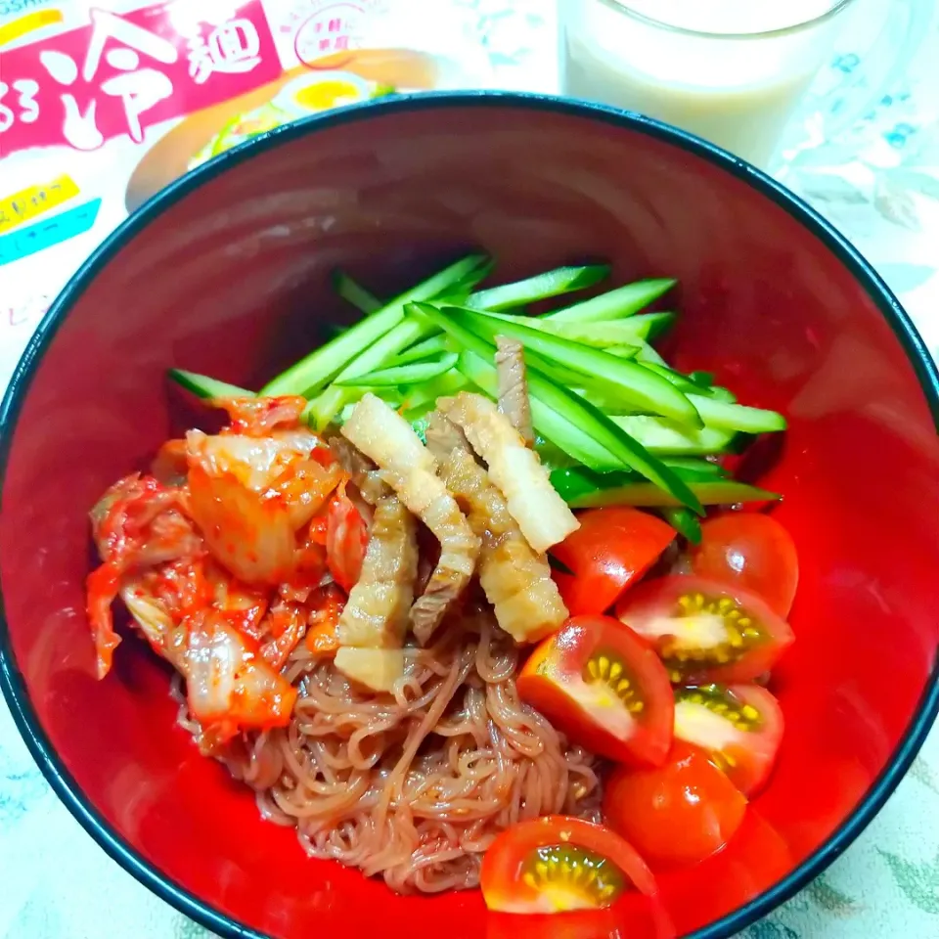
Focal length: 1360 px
bigger (the sliced cherry tomato located at (559, 868) or the julienned cucumber located at (569, 415)): the julienned cucumber
the sliced cherry tomato located at (559, 868) width (real): 18 mm
the julienned cucumber located at (569, 415) depth value: 282 mm
